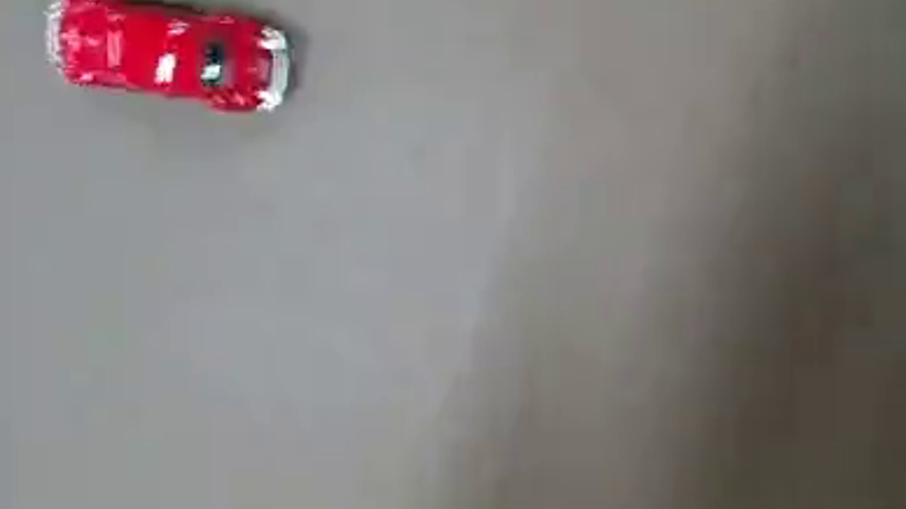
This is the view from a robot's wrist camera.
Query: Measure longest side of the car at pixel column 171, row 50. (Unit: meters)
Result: 0.119
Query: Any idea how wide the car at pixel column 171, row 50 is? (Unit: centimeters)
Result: 4.1
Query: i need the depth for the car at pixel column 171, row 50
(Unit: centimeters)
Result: 40.0
